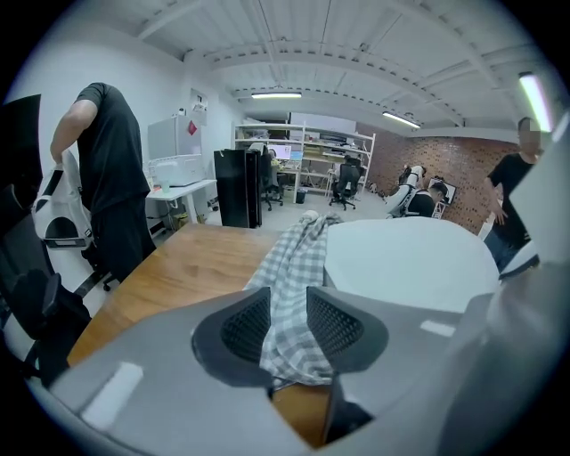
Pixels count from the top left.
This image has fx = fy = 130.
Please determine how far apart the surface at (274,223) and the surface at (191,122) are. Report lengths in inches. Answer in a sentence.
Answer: The direct distance between the surface at (274,223) and the surface at (191,122) works out to 69.6 in.
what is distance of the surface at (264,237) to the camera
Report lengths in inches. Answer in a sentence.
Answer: From where the picture was taken, the surface at (264,237) is about 17.7 in away.
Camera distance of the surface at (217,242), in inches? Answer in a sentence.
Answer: The range from the camera to the surface at (217,242) is 15.5 in.
